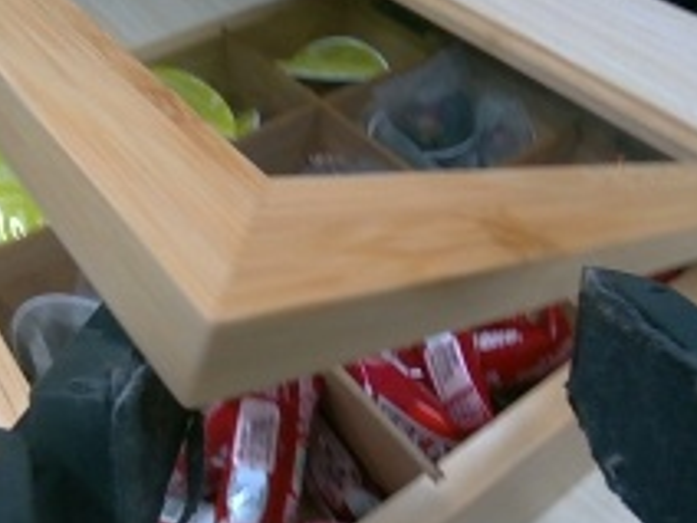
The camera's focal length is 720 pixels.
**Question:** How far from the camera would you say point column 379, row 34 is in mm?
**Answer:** 329 millimeters

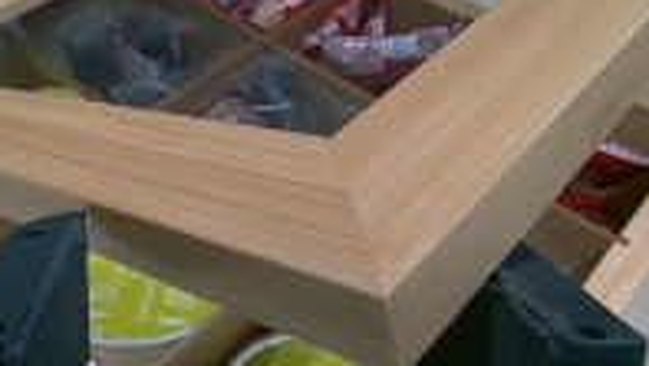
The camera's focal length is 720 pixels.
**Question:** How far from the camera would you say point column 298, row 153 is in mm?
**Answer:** 99 millimeters

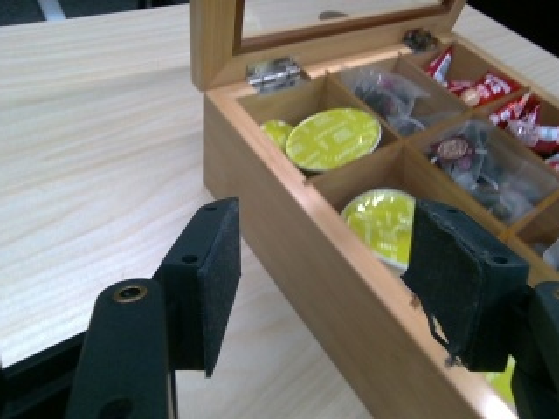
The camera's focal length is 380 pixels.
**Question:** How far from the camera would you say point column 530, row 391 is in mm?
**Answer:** 64 millimeters

